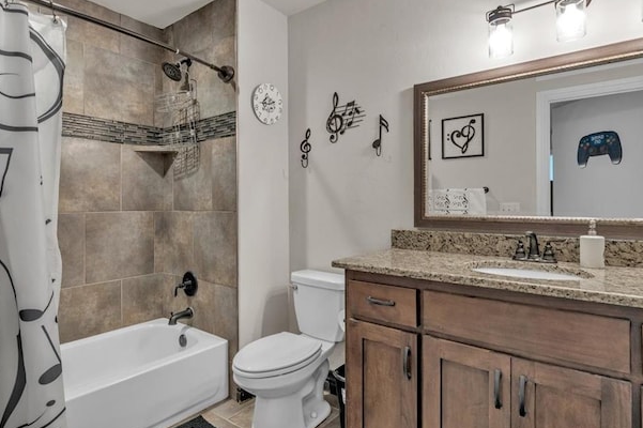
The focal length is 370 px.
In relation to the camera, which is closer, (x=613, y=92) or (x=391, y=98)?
(x=613, y=92)

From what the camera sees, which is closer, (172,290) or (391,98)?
(391,98)

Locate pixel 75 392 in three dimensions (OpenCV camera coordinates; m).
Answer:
(-1.12, 0.81, 1.70)

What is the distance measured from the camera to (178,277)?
2.65 m

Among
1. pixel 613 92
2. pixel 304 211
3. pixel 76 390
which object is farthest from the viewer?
pixel 304 211

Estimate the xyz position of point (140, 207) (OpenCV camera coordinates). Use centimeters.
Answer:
(-129, -5, 265)

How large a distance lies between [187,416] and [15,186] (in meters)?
1.61

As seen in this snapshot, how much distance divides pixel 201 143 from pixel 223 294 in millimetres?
1002

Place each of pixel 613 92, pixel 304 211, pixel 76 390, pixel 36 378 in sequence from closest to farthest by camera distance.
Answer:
pixel 36 378
pixel 613 92
pixel 76 390
pixel 304 211

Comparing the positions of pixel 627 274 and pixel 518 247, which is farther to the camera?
pixel 518 247

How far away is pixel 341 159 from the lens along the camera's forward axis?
2247 millimetres

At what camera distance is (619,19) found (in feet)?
4.73

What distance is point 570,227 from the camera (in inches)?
60.5

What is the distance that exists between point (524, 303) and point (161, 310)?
8.11 feet

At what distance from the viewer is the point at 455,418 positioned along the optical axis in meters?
1.28

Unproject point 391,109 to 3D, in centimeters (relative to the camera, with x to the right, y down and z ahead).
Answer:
(38, -57, 204)

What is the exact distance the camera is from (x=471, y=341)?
1244mm

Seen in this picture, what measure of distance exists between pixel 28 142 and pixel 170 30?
6.42 ft

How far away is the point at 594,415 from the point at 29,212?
1.70 metres

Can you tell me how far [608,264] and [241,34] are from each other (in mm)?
2198

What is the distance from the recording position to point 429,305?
133 centimetres

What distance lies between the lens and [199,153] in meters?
2.51

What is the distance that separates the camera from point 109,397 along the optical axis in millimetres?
1786
